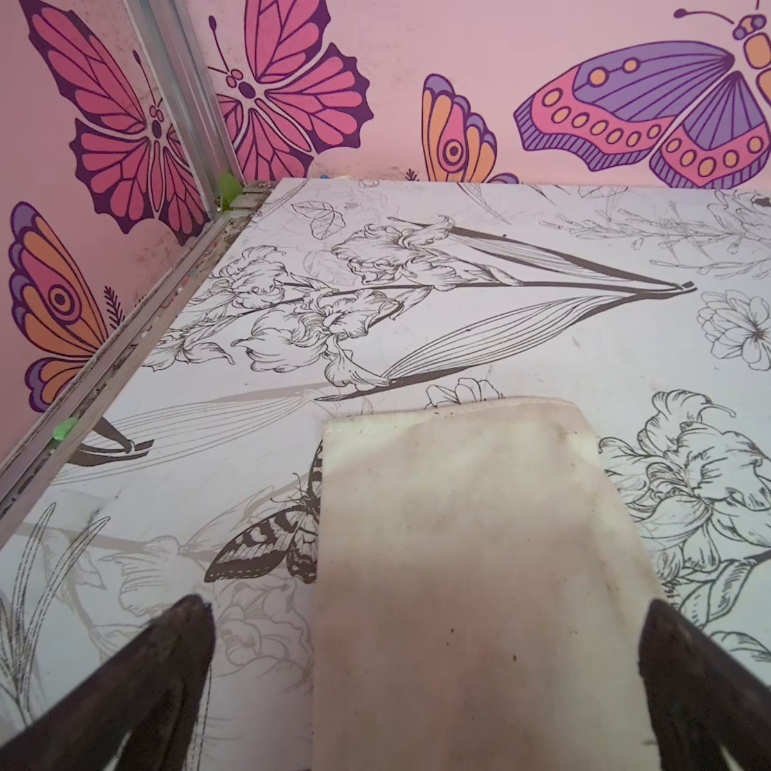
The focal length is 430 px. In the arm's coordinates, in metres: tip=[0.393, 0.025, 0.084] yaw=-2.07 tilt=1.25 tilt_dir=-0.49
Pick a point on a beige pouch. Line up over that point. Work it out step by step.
Beige pouch: at (486, 590)
Where the gripper would land: (434, 690)
Gap right in the picture ≈ 0.020 m
Gap up in the picture ≈ 0.029 m
Picture right, in the arm's axes = (cos(yaw), sin(yaw)) = (cos(-2.07), sin(-2.07)) = (-0.479, -0.878)
Picture up, in the arm's axes = (-sin(yaw), cos(yaw)) = (0.878, -0.479)
Move = gap right × picture right + gap up × picture up = 0.020 × (-0.479, -0.878) + 0.029 × (0.878, -0.479) = (0.016, -0.031) m
Target = tip + move = (0.393, 0.025) + (0.016, -0.031) = (0.409, -0.006) m
Distance to move = √(0.016² + (-0.031)²) = 0.035 m
Lined up before the move (within 0.02 m)? 0.035 ≥ 0.02, so no
